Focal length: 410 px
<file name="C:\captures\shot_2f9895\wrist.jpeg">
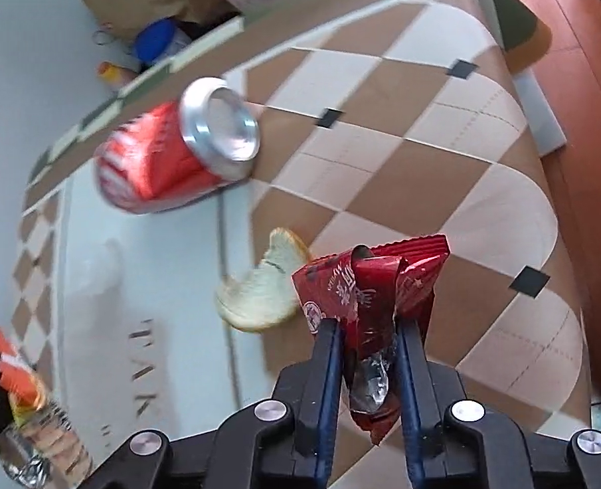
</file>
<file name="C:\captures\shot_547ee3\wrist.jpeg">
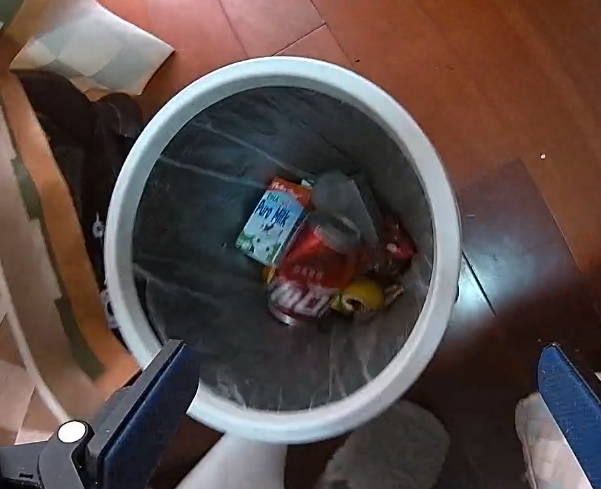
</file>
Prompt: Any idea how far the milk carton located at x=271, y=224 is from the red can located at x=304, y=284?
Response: distance from the milk carton located at x=271, y=224 to the red can located at x=304, y=284 is roughly 75 mm

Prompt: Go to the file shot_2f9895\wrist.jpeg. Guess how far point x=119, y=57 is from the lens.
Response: From the lens, point x=119, y=57 is about 1018 mm away.

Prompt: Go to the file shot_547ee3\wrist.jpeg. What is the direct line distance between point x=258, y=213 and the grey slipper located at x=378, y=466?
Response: The straight-line distance between point x=258, y=213 and the grey slipper located at x=378, y=466 is 326 mm.

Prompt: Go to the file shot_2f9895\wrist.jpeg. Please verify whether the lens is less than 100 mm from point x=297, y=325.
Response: Nope

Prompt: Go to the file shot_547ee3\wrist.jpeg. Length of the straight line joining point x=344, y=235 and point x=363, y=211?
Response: The segment joining point x=344, y=235 and point x=363, y=211 has a length of 57 mm.

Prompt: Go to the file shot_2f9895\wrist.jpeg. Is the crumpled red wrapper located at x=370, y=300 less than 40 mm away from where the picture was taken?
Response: Nope

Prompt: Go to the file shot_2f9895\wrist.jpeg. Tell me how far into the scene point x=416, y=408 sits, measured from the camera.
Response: The estimated depth of point x=416, y=408 from the camera is 76 mm.

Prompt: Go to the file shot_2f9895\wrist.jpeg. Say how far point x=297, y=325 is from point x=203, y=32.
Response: Going straight from point x=297, y=325 to point x=203, y=32 covers 1029 mm.

